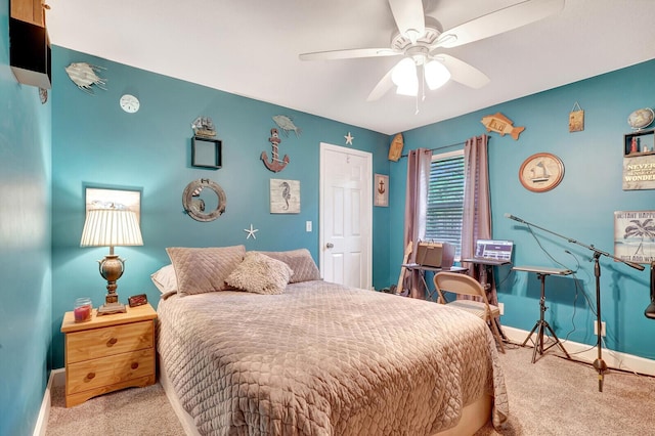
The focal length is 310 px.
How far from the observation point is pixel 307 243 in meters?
3.66

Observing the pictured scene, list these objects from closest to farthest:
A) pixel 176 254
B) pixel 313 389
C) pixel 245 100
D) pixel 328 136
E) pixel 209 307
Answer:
pixel 313 389 < pixel 209 307 < pixel 176 254 < pixel 245 100 < pixel 328 136

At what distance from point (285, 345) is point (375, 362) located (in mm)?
382

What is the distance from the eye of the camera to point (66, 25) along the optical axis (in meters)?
2.05

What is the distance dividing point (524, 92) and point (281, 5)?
100 inches

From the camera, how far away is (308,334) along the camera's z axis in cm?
147

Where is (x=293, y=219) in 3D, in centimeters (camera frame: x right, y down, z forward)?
(-39, 2, 354)

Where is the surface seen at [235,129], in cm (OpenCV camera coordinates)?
(-93, -90, 315)

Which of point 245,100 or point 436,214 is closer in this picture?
point 245,100

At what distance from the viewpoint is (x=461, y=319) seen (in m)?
1.78

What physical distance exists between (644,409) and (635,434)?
0.38 metres

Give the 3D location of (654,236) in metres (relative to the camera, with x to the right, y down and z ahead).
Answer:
(2.57, 0.15, 2.44)

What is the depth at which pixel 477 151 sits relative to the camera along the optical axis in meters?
3.50

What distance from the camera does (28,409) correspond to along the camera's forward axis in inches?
56.1

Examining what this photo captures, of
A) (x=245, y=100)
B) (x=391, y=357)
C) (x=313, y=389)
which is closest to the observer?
(x=313, y=389)

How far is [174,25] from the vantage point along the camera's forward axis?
2.04 m

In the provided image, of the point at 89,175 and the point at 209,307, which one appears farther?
the point at 89,175

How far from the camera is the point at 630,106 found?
2.59 m

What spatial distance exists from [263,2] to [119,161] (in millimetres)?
1698

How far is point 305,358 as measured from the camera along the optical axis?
47.7 inches

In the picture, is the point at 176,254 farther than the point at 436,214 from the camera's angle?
No

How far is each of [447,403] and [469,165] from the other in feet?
9.13

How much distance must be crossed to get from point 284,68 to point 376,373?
7.77 ft
